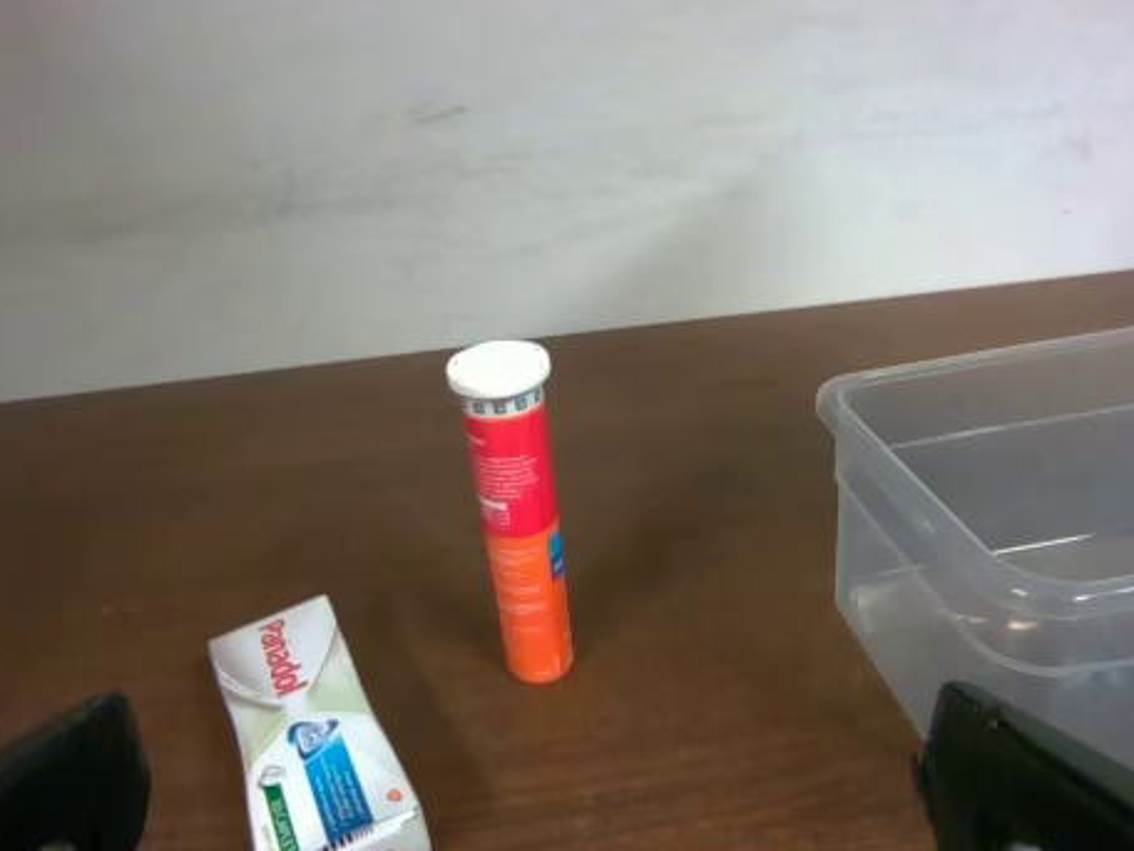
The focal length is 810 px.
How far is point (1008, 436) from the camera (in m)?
0.322
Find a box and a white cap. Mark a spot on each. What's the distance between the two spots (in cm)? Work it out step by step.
Box: at (331, 802), depth ≈ 25.0 cm
White cap: at (498, 369), depth ≈ 26.7 cm
Gap across the image ≈ 14.5 cm
Depth gap = 26.7 - 25.0 = 1.7 cm
Straight-line distance = √(gap across the image² + depth gap²) = √(14.5² + 1.7²) = 14.6 cm
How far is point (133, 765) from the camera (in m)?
0.093
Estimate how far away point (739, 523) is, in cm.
40.4
